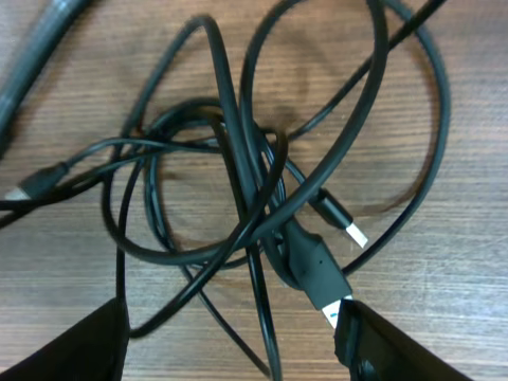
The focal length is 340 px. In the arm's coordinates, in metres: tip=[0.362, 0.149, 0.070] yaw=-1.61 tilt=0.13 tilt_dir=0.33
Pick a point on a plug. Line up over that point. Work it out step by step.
Plug: pixel (37, 184)
Spot straight below the gripper: (246, 211)
Error right in the image ≈ -0.104 m
Error up in the image ≈ 0.012 m
Image right, in the arm's axes = (cos(yaw), sin(yaw)) = (cos(-1.61), sin(-1.61)) = (-0.039, -0.999)
Image up, in the arm's axes = (-sin(yaw), cos(yaw)) = (0.999, -0.039)
Move = error right * image right + error up * image up = -0.104 * (-0.039, -0.999) + 0.012 * (0.999, -0.039) = (0.016, 0.103) m
Target = tip + move = (0.362, 0.149) + (0.016, 0.103) = (0.378, 0.252) m
Distance to move = sqrt(0.016^2 + 0.103^2) = 0.104 m
Lined up already (within 0.02 m)? 0.104 >= 0.02, so no
